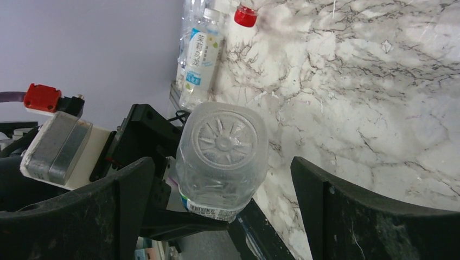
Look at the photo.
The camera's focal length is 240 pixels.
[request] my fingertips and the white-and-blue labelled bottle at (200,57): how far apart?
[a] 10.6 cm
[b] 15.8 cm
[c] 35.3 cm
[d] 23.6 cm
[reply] c
